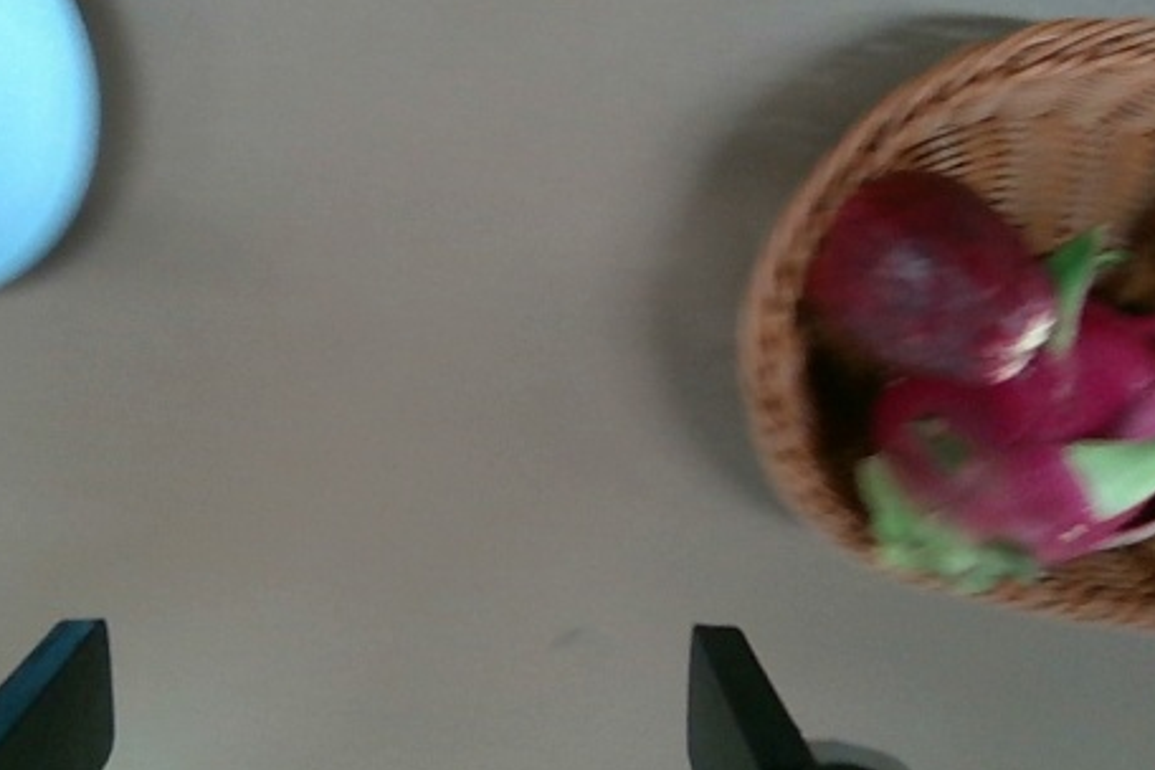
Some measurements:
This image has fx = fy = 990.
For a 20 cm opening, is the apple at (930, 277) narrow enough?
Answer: Yes.
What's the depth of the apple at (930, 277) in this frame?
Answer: 33.3 cm.
